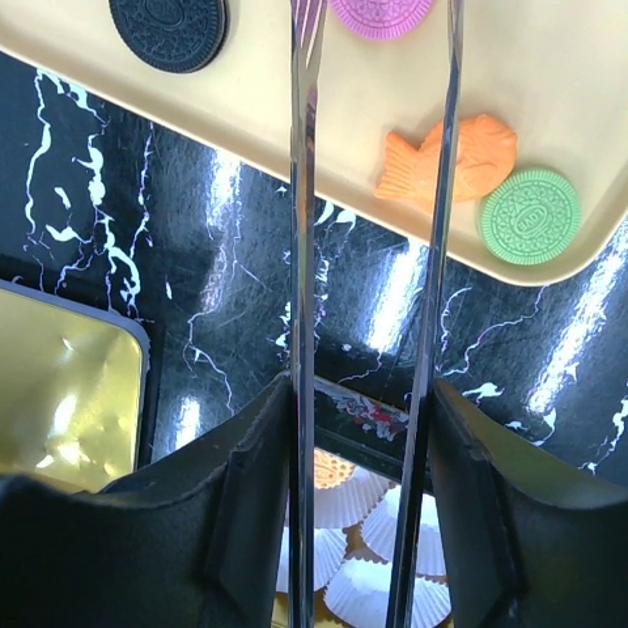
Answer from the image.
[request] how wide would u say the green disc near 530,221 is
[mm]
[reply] Looks like 44 mm.
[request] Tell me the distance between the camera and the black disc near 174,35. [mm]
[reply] The depth is 210 mm.
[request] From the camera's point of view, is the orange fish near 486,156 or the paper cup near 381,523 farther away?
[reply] The paper cup is farther.
